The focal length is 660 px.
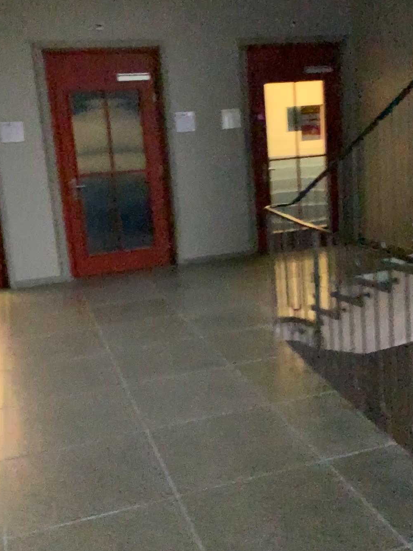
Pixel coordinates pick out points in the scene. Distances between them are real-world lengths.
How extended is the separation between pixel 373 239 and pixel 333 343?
0.73 meters

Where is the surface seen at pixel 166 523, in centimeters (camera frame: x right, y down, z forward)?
(-15, 96, 261)

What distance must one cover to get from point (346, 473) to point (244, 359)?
5.14 ft

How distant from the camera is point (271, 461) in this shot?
3.02 metres

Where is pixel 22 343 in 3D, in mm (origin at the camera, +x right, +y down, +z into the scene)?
(-1377, 509, 5028)

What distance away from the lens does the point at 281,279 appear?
4.54 meters

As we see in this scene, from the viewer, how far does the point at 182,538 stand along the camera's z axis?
8.23 feet

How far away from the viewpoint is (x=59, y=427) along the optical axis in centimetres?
355

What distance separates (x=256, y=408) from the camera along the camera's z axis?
358cm

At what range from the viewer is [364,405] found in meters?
3.48

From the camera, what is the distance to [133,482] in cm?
293

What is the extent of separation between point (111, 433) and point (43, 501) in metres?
0.62

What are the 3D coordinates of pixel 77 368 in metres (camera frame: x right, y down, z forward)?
(-0.85, 0.61, 4.41)

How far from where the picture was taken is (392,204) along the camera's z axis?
3.90 metres

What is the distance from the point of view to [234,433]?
3313 mm
